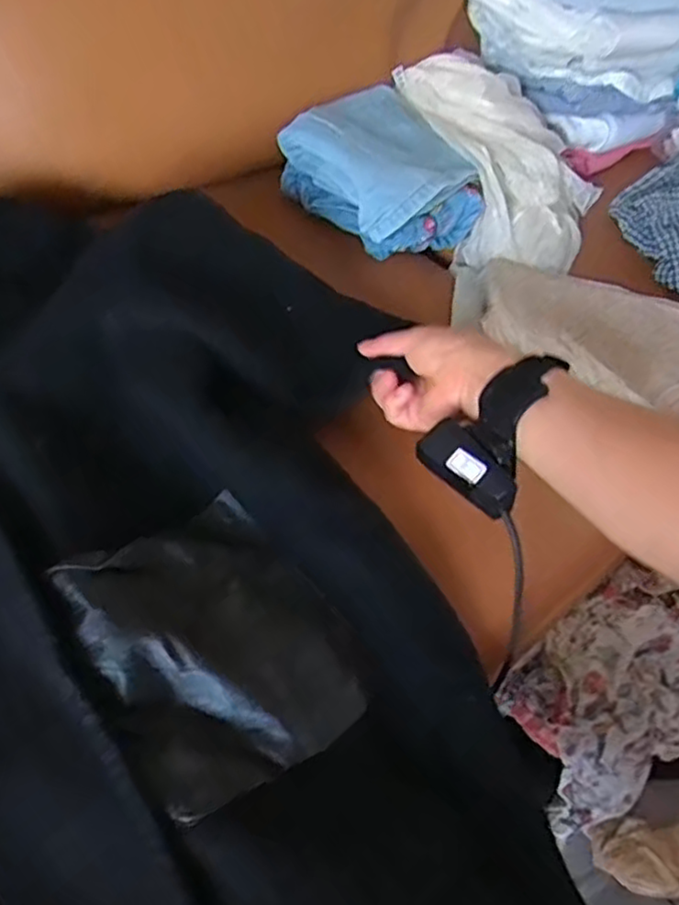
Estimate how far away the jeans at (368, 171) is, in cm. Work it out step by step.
Opposite edges: (309, 109), (453, 249)
True span: about 21.4 cm
Span in pixels = sqrt((453 - 309)^2 + (249 - 109)^2) = 201 px
Focal length: about 700 px
Depth = focal length * true span / span in pixels = 700 * 21.4 / 201 = 74.5 cm
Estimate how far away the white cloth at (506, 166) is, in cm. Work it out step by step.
Opposite edges: (469, 54), (541, 269)
True span: about 25.6 cm
Span in pixels = sqrt((541 - 469)^2 + (269 - 54)^2) = 227 px
Depth = focal length * true span / span in pixels = 700 * 25.6 / 227 = 78.9 cm
